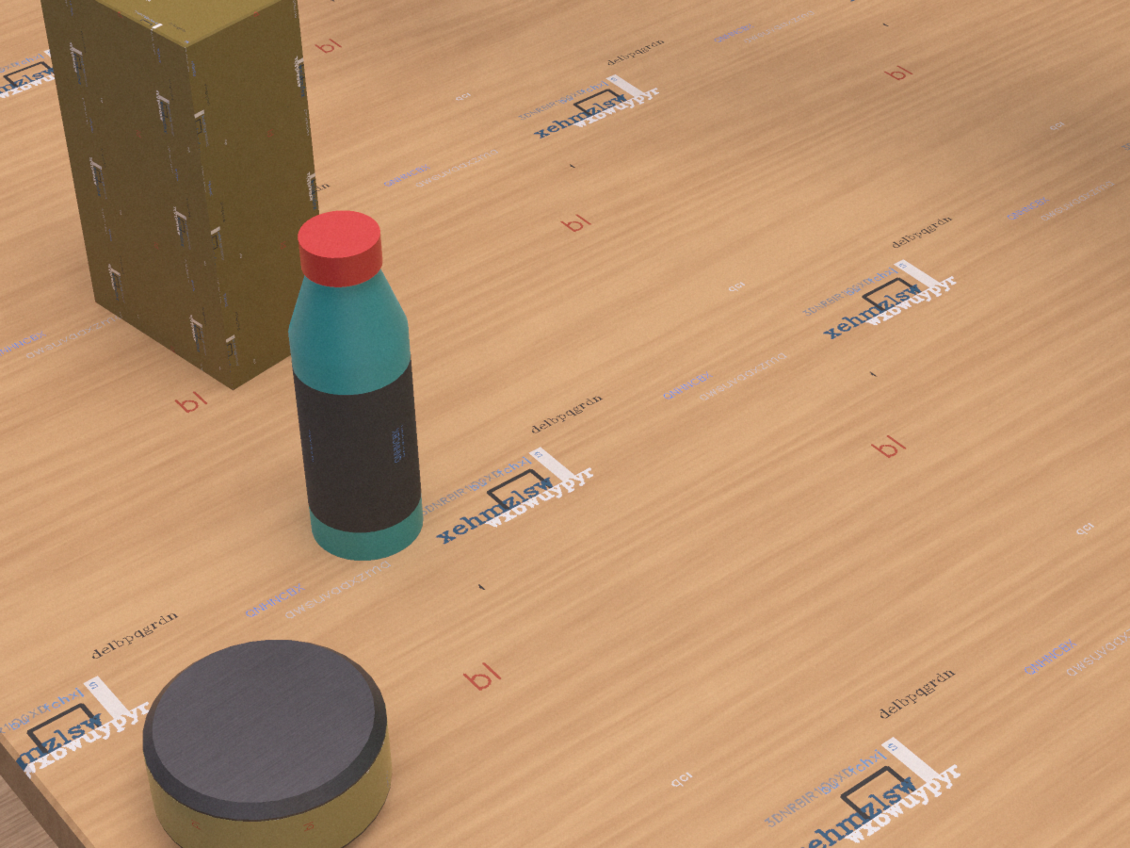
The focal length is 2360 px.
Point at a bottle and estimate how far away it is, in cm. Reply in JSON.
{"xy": [354, 393], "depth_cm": 87.7}
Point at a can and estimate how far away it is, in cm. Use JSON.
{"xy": [268, 749], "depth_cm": 80.7}
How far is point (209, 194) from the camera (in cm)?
95.0
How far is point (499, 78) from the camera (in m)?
1.207
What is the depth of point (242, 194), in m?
0.965
